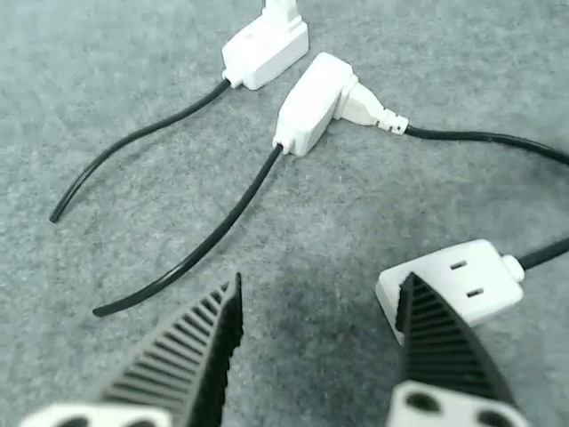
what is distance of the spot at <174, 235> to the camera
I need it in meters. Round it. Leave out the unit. 0.20
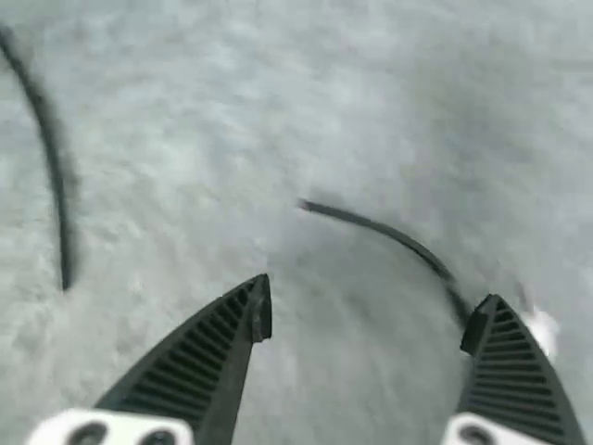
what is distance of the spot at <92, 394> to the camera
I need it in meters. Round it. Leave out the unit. 0.15
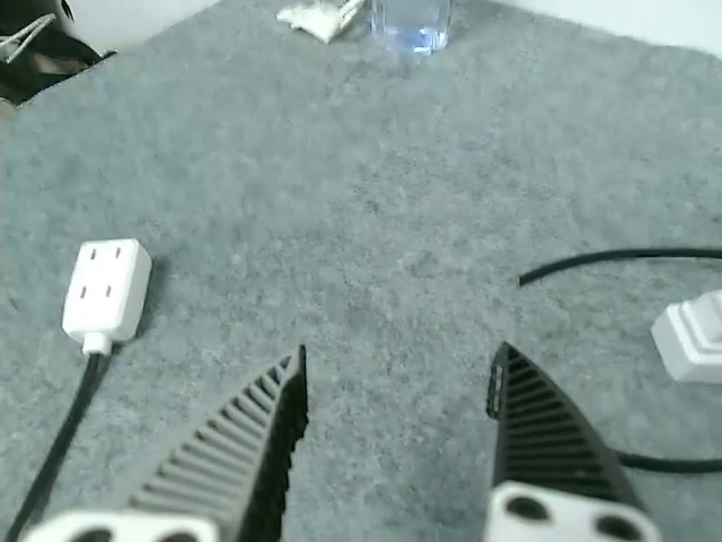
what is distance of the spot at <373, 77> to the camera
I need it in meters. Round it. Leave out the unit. 0.38
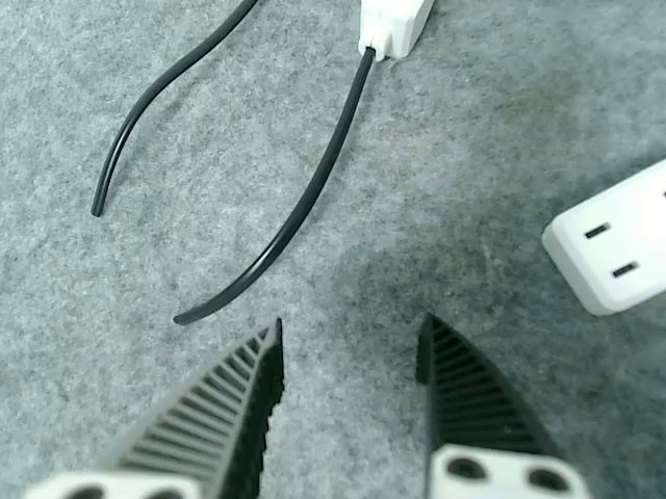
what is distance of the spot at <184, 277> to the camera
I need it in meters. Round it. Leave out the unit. 0.18
